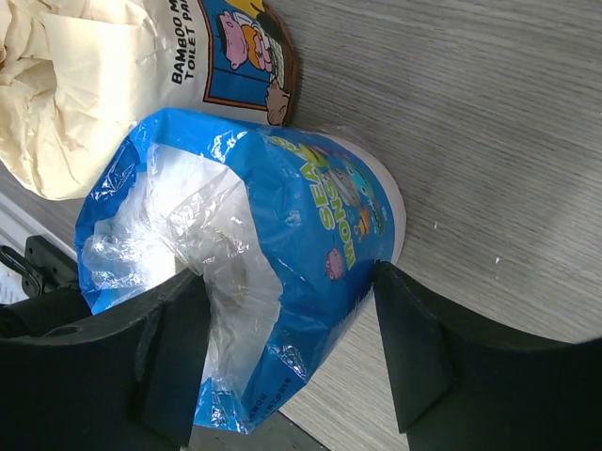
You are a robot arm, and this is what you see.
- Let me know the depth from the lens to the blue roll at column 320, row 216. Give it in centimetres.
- Approximately 10.4 centimetres.
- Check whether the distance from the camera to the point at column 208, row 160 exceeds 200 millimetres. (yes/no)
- No.
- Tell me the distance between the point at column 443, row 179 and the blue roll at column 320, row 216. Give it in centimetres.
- Approximately 11.0 centimetres.
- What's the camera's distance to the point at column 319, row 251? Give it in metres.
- Approximately 0.102 metres.
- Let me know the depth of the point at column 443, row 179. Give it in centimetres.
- Approximately 18.9 centimetres.
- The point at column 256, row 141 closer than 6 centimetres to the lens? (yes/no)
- No.
